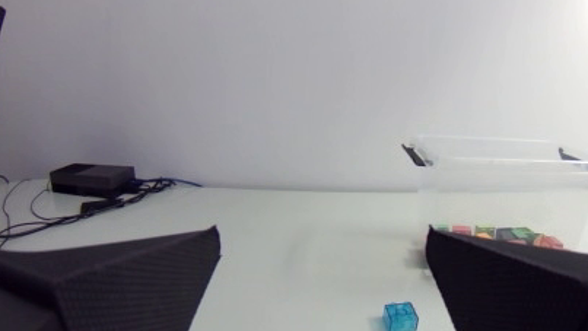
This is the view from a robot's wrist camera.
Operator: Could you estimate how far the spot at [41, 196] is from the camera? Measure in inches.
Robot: Somewhere near 27.9 in.
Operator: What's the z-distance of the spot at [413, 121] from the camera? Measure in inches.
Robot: Estimated at 29.7 in.
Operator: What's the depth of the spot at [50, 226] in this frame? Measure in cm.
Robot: The camera is 54.0 cm from the spot at [50, 226].
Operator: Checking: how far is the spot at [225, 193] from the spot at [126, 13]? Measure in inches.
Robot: Looks like 22.4 in.
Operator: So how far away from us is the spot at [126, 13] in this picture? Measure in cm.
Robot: About 76.4 cm from the camera.
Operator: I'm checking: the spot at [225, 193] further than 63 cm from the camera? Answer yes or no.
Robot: yes
